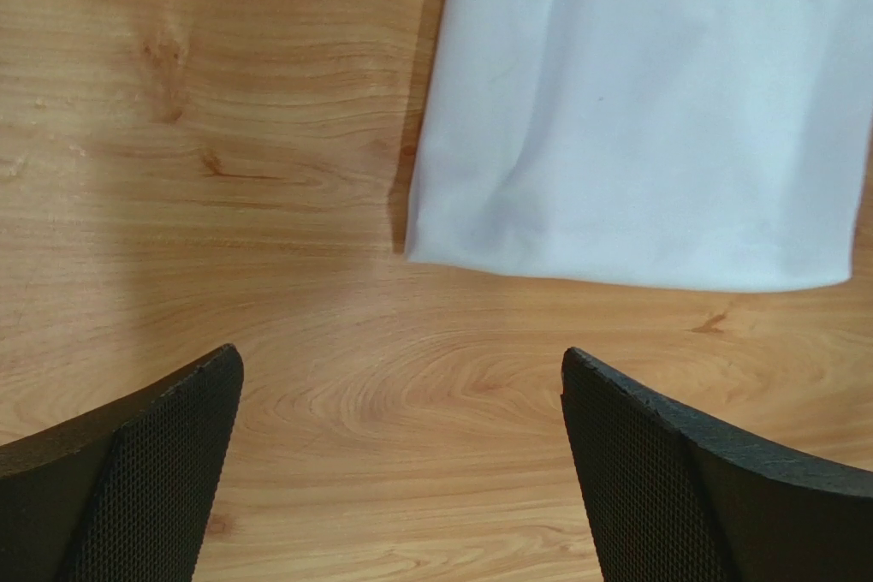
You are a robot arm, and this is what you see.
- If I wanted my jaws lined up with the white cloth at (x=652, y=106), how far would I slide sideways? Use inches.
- 3.9 inches to the right
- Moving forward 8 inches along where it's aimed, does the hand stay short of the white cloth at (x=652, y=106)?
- Nope
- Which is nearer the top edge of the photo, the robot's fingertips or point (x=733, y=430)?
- The robot's fingertips
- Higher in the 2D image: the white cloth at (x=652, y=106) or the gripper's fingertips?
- The white cloth at (x=652, y=106)
